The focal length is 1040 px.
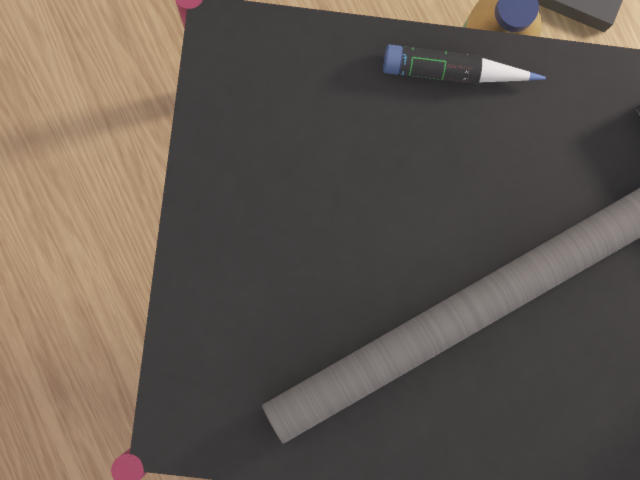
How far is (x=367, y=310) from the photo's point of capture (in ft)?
1.998

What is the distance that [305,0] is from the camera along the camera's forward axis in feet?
2.928

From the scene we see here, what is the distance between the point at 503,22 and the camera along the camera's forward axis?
0.757 m

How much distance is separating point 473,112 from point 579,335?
0.481 ft

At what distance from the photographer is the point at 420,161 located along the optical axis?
2.027 feet

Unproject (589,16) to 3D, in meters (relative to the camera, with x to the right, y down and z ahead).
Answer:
(0.229, -0.190, 0.879)

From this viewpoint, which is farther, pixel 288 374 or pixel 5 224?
pixel 5 224

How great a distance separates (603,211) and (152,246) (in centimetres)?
40.7

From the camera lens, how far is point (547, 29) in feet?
2.947

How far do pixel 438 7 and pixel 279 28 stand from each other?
31.2 cm

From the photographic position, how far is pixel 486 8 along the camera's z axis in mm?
782

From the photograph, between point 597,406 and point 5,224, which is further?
point 5,224

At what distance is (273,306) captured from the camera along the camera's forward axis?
60.7 cm

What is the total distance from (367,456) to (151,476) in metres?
0.310

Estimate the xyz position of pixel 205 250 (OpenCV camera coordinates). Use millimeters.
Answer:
(-67, 6, 609)

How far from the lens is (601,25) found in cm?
88.7
